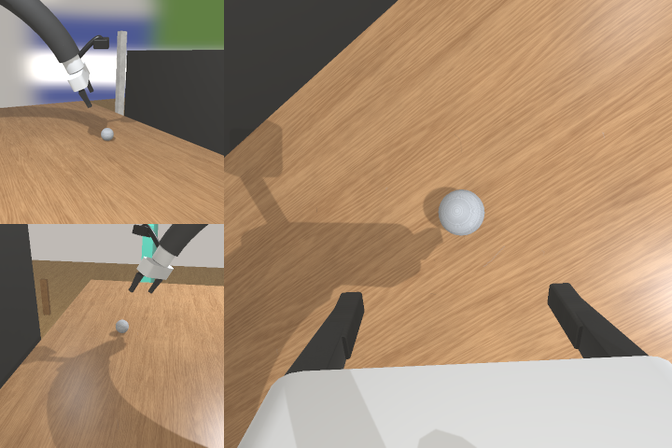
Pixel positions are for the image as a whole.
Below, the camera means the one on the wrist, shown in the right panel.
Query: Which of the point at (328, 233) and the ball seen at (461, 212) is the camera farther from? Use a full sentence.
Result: Of the point at (328, 233) and the ball seen at (461, 212), the more remote from the camera is the point at (328, 233).
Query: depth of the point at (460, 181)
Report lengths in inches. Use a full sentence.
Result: The point at (460, 181) appears at a camera distance of 11.1 inches.
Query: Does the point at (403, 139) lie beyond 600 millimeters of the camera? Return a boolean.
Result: False
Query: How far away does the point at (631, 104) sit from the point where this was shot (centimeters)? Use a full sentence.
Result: The distance between the lens and the point at (631, 104) is 25.1 centimeters.
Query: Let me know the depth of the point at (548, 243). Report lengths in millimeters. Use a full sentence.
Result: The point at (548, 243) is at a depth of 261 millimeters.
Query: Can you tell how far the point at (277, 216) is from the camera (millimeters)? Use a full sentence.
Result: The distance between the lens and the point at (277, 216) is 326 millimeters.
